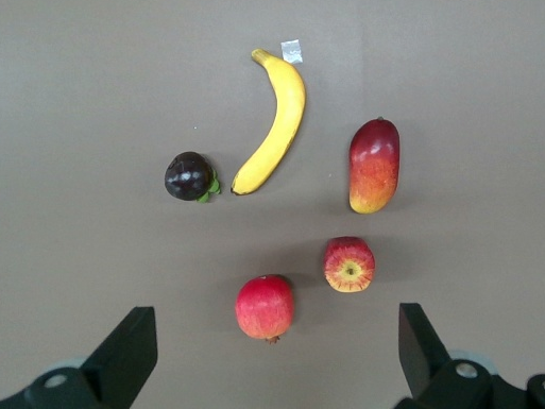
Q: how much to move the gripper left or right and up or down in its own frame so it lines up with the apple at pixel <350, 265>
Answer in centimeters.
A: right by 6.4 centimetres / down by 9.9 centimetres
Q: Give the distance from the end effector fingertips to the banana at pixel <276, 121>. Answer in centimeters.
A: 37.7 centimetres
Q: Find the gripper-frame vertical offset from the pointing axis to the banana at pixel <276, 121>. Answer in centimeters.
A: up by 7.7 centimetres
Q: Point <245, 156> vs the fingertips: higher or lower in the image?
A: higher
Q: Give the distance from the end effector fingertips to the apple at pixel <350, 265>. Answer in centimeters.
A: 35.5 centimetres
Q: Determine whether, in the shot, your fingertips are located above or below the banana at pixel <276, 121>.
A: below
